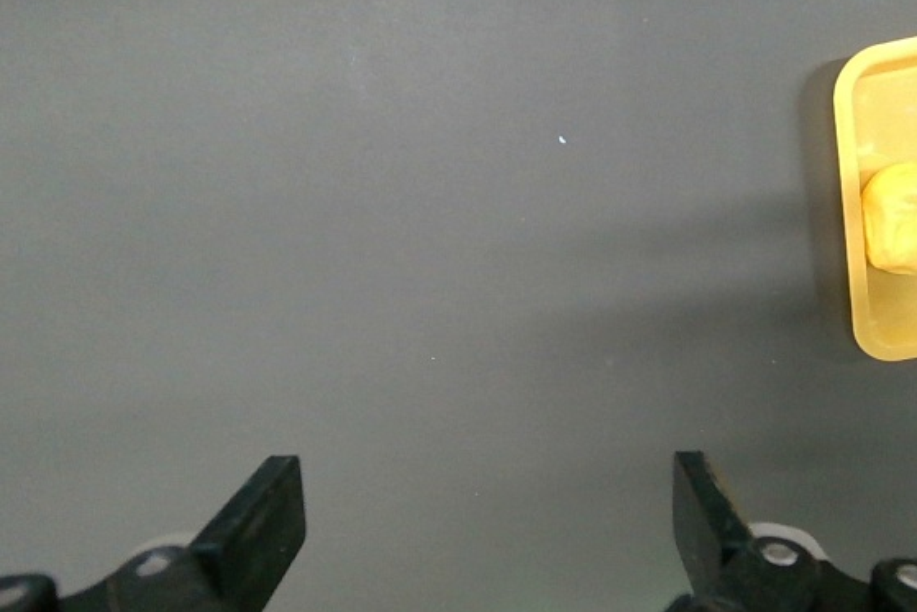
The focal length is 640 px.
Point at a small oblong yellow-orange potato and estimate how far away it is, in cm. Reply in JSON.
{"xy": [903, 199], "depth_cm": 49.0}
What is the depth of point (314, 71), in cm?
51.8
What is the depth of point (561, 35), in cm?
50.9
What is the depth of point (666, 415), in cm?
58.4
